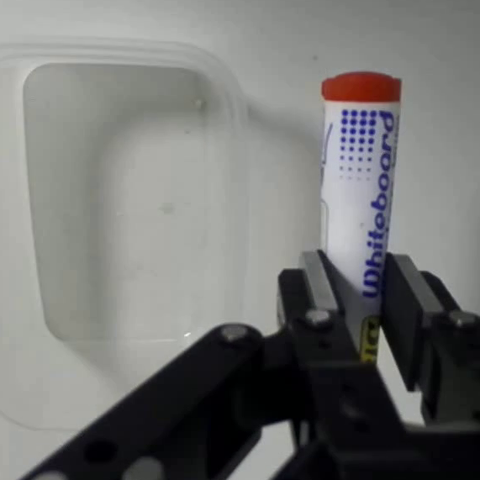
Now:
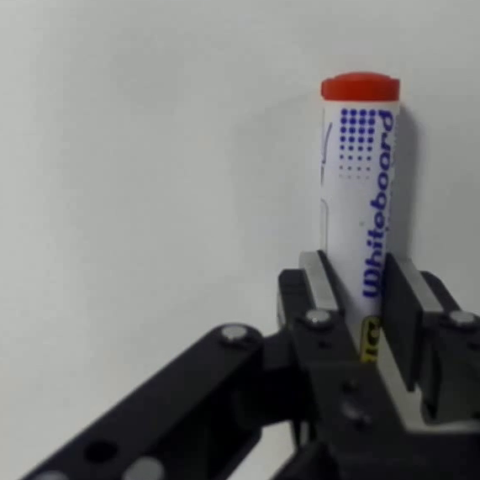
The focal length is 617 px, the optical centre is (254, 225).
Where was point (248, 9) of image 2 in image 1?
out of view
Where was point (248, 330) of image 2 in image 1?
on the gripper
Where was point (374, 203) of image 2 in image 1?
moved
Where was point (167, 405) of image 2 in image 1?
on the gripper
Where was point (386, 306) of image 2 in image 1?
on the gripper
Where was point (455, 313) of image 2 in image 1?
on the gripper
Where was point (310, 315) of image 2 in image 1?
on the gripper
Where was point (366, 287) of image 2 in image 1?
moved
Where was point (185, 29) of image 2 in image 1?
out of view
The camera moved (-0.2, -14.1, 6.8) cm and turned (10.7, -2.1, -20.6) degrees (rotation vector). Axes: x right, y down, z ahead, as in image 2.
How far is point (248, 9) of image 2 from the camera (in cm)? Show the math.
Same point in image 1: out of view, so can't triangulate
Depth by eye ≈ 17.1 cm
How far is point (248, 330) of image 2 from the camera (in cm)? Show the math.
Same point in image 1: it moves with the camera, so can't triangulate
Depth by eye ≈ 12.2 cm
